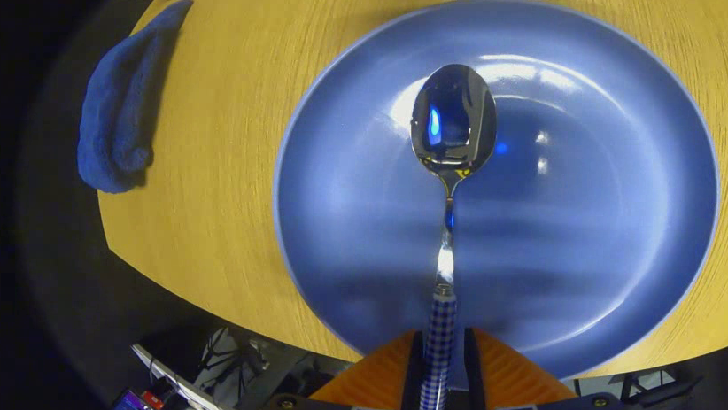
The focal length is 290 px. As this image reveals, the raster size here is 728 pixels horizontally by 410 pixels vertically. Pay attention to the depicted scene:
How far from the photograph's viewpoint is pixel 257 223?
183 mm

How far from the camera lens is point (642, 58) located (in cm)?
6.6

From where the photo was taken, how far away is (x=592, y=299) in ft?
0.357

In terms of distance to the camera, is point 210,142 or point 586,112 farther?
point 210,142

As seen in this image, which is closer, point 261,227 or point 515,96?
point 515,96

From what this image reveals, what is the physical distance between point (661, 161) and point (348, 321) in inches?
7.33

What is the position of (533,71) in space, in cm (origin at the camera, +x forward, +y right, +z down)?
(10.4, 7.2, -7.4)

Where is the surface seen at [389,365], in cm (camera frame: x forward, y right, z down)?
(10.3, 0.6, 7.5)

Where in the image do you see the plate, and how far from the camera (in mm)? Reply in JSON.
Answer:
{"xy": [581, 262], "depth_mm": 112}

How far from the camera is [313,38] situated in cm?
14.7

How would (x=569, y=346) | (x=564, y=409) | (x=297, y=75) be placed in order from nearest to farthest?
(x=564, y=409) → (x=569, y=346) → (x=297, y=75)

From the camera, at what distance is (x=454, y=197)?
0.128 metres

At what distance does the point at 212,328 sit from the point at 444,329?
1420 millimetres

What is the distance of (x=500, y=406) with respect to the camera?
2.50 inches

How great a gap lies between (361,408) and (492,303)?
3.76 inches

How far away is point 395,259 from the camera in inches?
5.76

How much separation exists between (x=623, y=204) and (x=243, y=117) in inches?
8.91

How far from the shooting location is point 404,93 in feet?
0.420
